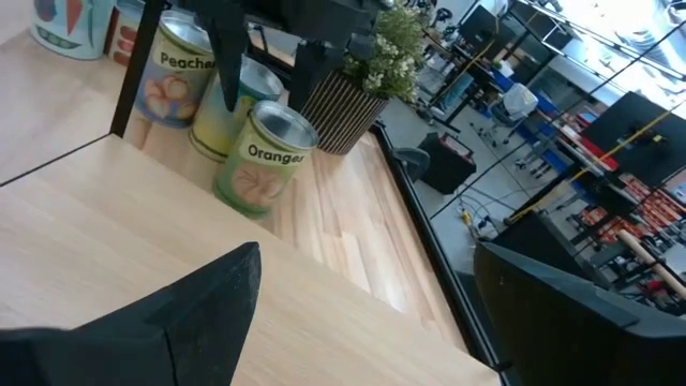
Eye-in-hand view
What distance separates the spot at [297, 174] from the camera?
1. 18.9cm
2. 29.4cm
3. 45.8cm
3. 45.8cm
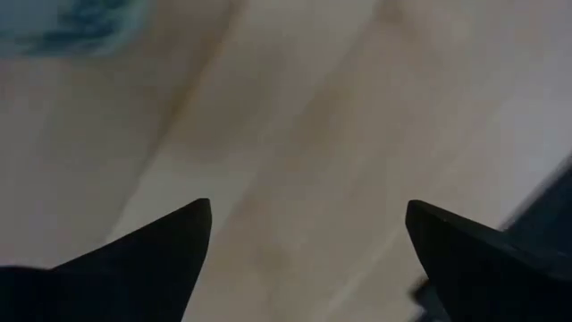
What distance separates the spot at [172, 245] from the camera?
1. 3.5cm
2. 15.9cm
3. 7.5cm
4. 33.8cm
3. 7.5cm
